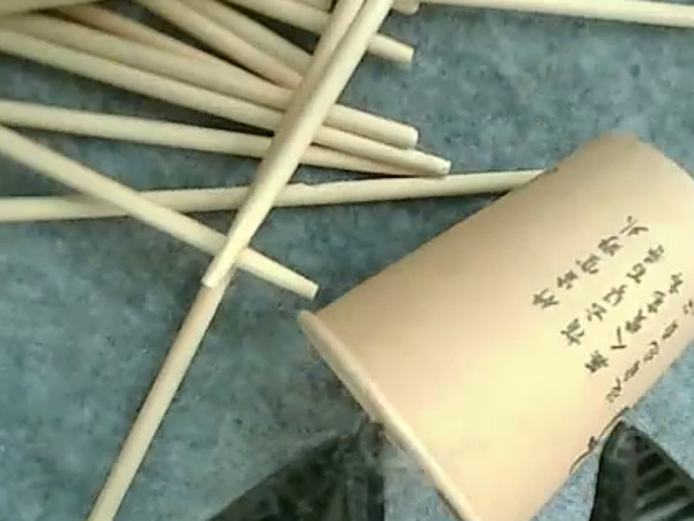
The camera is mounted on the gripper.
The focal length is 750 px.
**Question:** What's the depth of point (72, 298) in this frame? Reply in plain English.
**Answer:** It's roughly 20.2 cm from the lens.

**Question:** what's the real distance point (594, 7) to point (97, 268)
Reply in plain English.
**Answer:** About 14.7 cm, straight-line.

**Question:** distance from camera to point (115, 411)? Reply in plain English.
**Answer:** Approximately 20.5 cm.

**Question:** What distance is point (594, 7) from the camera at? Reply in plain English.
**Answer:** Maybe 19.9 cm.

